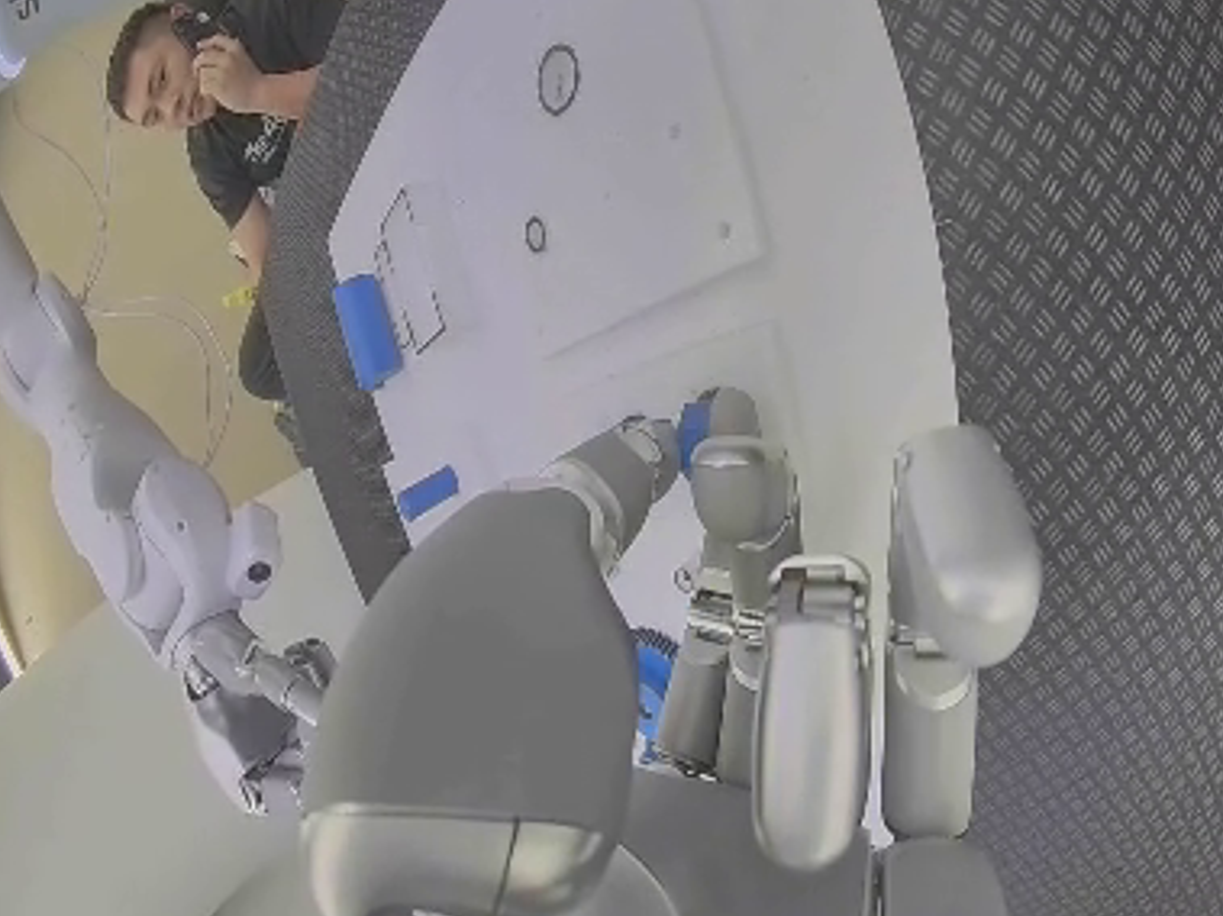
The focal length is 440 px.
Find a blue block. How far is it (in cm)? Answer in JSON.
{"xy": [359, 301], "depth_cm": 24.1}
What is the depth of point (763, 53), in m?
0.100
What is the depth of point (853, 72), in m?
0.090
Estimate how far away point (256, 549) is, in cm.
23.7
